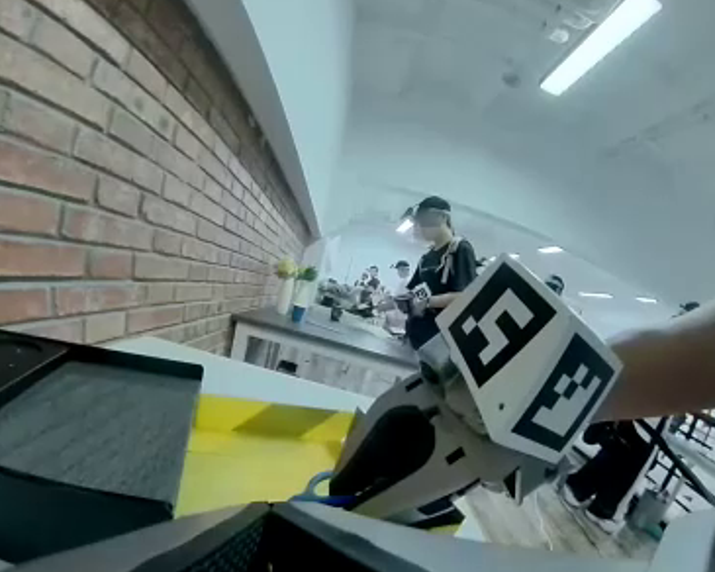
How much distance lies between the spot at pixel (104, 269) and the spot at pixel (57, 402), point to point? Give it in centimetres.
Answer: 34.9
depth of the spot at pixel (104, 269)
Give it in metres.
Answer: 0.386
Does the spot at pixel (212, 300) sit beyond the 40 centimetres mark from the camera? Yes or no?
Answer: Yes
